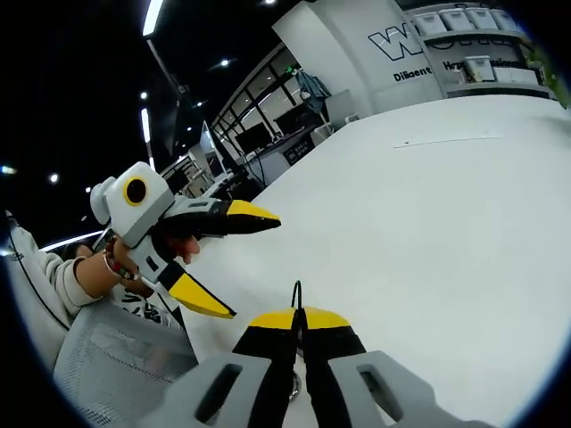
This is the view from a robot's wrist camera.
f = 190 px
A string stretched from the spot at pixel column 312, row 191 to the spot at pixel column 143, row 220 would measure 36.1 centimetres.
The image puts the spot at pixel column 178, row 332 at a depth of 25.0 centimetres.
Depth comparison of the spot at pixel column 143, row 220 and the spot at pixel column 320, row 203: the farther is the spot at pixel column 320, row 203.
From the viewpoint of this photo, the spot at pixel column 274, row 251 is 31.7 centimetres away.
